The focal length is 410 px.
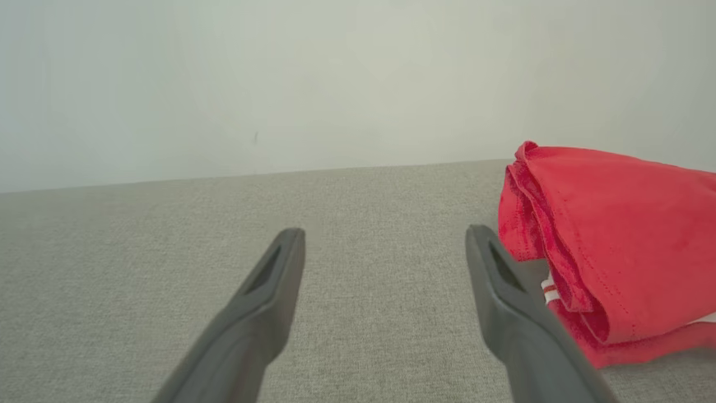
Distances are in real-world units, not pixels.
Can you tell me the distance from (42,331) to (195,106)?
429 mm

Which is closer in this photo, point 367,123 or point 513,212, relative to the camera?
point 513,212

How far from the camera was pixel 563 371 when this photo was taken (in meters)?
0.064

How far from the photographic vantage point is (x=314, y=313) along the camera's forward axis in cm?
26.4

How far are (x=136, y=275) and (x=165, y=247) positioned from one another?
0.121 ft

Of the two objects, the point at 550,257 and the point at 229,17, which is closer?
the point at 550,257

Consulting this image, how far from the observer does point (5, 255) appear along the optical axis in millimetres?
353

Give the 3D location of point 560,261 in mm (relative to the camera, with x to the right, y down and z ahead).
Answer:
(117, 35, 222)

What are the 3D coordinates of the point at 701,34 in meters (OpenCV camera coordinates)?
(0.529, -0.261, 0.579)

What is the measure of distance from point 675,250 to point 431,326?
149 mm

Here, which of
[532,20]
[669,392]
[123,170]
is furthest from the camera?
[123,170]

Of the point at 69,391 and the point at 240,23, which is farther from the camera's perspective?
the point at 240,23

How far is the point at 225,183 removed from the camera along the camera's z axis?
46.9 centimetres

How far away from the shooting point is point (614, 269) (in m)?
0.209

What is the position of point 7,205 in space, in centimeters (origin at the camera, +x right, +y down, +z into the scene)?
(-36.3, 0.5, 44.8)

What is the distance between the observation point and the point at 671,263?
20.6 centimetres

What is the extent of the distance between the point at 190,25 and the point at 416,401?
57.3 centimetres

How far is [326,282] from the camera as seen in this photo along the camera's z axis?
0.950 ft

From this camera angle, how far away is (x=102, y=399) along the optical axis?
22.3 centimetres

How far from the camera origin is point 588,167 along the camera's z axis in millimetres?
279

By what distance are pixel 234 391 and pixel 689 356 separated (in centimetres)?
26.4

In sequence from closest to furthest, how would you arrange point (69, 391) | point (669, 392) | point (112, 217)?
1. point (669, 392)
2. point (69, 391)
3. point (112, 217)

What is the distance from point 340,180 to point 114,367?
0.898 feet
